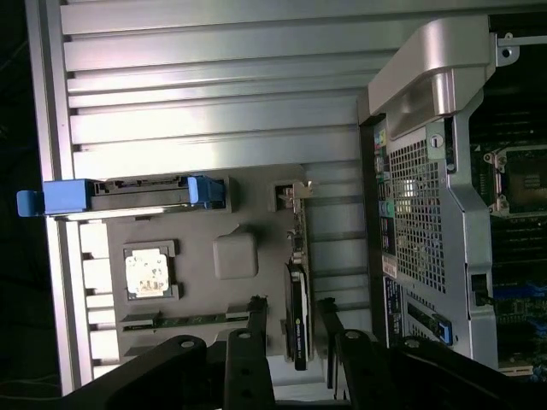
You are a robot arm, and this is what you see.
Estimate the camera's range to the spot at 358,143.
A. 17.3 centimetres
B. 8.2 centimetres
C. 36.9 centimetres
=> C. 36.9 centimetres
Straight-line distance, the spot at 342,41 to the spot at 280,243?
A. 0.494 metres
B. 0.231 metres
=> B. 0.231 metres
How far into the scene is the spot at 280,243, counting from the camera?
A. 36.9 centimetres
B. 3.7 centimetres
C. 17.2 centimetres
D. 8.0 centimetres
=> A. 36.9 centimetres
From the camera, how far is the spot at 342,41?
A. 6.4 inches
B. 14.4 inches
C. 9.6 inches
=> B. 14.4 inches
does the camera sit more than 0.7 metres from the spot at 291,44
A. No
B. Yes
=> A. No
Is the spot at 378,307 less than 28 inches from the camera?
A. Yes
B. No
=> A. Yes
